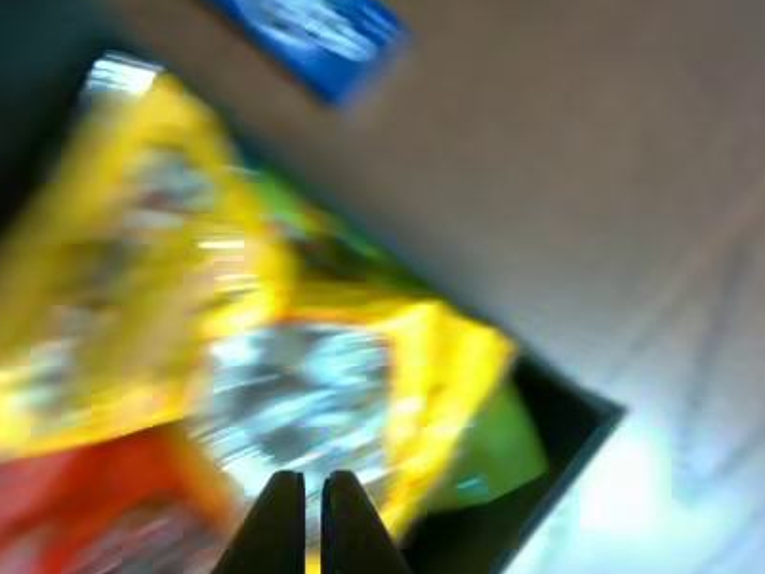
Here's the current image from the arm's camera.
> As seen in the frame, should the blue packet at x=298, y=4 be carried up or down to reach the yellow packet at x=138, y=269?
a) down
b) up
a) down
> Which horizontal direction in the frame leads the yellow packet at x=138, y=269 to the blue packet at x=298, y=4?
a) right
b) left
a) right
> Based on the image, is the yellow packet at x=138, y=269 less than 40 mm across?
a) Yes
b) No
b) No
